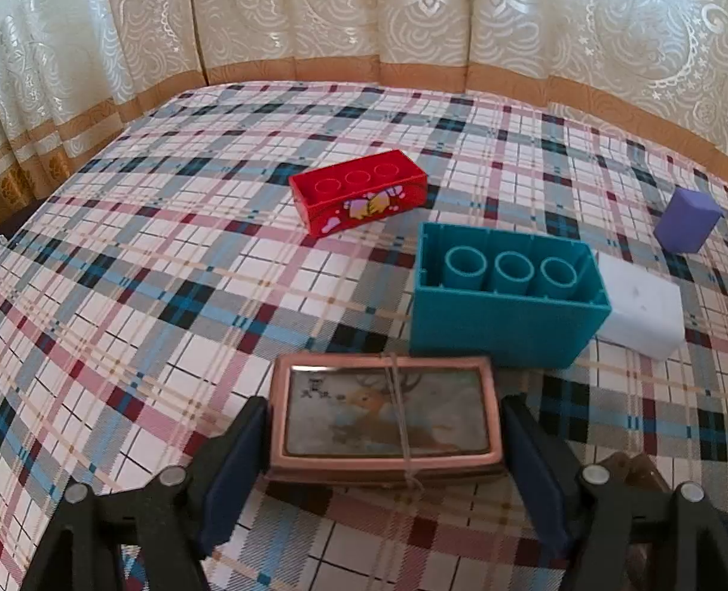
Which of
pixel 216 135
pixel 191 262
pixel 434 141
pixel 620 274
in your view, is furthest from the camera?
pixel 216 135

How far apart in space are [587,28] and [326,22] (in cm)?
25.5

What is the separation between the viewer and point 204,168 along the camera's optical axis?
23.7cm

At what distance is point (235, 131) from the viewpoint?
0.273m

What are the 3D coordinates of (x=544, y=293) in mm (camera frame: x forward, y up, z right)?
(107, 1, 57)

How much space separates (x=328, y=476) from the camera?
9.6 centimetres

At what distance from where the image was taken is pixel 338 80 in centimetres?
33.7

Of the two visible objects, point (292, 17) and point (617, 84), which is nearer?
point (617, 84)

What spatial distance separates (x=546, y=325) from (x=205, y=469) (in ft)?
0.347

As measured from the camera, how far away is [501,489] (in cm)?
10.1

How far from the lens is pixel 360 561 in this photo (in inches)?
3.50

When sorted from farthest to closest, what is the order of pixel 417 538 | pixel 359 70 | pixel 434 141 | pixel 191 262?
1. pixel 359 70
2. pixel 434 141
3. pixel 191 262
4. pixel 417 538

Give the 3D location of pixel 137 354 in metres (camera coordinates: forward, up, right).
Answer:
(0.139, -0.025, -0.101)

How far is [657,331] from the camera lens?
0.116m

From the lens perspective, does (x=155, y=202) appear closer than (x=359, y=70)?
Yes

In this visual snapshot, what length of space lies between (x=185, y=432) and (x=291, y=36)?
1.246 feet

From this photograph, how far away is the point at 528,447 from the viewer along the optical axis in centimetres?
8.5

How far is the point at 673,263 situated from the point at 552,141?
14.2cm

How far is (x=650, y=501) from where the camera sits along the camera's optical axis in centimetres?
5.5

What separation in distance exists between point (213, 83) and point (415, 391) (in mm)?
455

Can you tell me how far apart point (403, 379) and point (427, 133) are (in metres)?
0.206

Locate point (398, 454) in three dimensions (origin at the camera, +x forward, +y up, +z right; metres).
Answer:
(0.096, -0.045, 0.009)

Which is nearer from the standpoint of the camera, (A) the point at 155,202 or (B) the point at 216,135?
(A) the point at 155,202
